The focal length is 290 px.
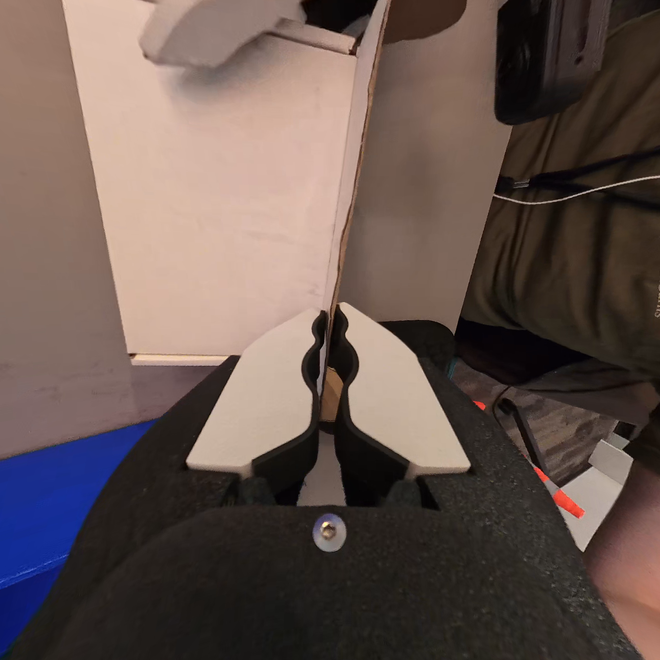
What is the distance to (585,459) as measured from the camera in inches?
137.64

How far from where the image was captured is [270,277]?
0.496 ft

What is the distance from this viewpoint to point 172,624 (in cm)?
4.0

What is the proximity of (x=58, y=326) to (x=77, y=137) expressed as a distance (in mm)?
107

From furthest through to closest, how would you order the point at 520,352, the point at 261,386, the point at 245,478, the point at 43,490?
the point at 520,352, the point at 43,490, the point at 261,386, the point at 245,478

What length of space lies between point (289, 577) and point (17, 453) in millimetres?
254

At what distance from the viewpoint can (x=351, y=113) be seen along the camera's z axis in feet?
0.416

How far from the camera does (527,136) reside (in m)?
0.331

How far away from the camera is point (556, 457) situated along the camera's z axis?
2.982 meters

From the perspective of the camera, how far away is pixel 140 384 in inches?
8.39

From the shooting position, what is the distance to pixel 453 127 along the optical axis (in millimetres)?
251

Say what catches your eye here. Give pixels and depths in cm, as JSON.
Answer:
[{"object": "white mailer box", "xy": [219, 192], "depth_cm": 13.5}]

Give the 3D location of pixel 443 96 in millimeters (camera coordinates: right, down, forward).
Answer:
(94, -192, 236)

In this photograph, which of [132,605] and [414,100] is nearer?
[132,605]

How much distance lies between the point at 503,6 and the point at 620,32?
0.999 ft

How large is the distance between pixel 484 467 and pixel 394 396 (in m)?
0.026

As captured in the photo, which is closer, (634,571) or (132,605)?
(132,605)

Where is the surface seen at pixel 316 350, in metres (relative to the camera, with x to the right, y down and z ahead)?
(-0.005, 0.007, 0.099)
